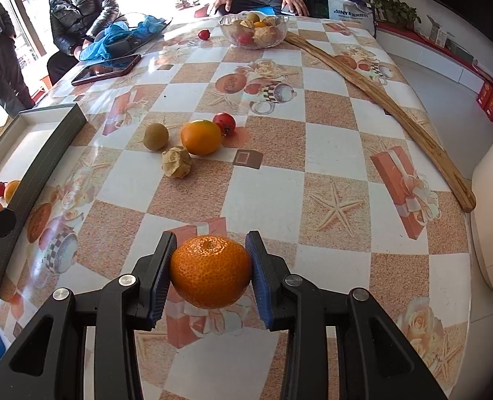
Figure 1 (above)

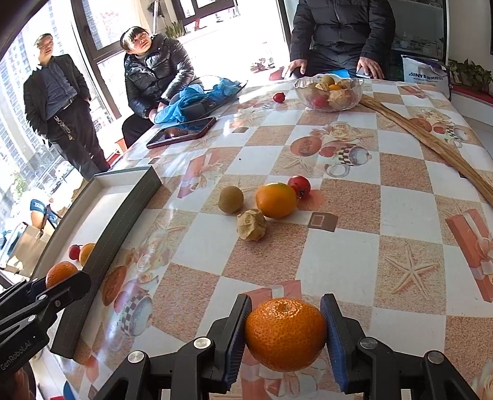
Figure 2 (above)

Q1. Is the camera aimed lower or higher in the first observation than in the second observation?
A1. Lower.

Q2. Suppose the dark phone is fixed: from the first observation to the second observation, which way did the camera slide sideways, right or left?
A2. Left.

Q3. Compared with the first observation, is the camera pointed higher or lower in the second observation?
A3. Higher.

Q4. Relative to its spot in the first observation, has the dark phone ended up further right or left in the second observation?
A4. Right.

